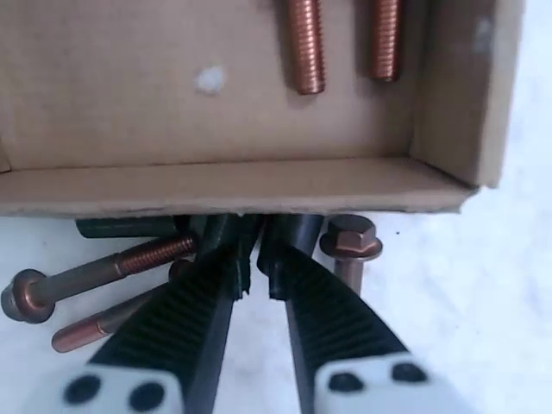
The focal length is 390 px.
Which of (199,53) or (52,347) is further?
(52,347)

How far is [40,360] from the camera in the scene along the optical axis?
0.178 m

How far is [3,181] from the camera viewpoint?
0.455 feet

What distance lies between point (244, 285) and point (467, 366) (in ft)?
0.310

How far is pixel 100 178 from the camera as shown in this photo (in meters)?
0.132

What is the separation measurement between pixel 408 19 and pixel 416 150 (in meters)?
0.040

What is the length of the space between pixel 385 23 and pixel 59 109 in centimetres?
11.6

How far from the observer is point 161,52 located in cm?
13.3

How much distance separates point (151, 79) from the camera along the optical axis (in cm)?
13.6

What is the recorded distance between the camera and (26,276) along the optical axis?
16.0 cm

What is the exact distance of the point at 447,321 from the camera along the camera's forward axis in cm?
14.8

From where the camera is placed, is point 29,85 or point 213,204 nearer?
point 213,204

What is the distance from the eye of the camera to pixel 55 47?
13.7cm

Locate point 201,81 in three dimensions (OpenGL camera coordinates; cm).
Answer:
(-2.9, 4.3, -13.4)

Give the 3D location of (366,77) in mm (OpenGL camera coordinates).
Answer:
(27, 43, -128)

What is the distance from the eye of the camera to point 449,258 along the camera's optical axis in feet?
0.465

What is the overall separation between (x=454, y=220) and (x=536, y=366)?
67 mm

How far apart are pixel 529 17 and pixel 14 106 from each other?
179mm

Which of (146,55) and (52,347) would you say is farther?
(52,347)

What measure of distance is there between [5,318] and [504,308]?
0.209 m

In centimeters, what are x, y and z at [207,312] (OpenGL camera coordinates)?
(-2.0, -2.7, -10.0)
